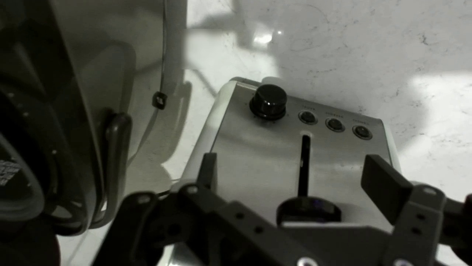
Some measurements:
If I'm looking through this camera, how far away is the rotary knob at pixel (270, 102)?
20.3 cm
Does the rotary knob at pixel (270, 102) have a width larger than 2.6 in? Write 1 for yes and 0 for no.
0
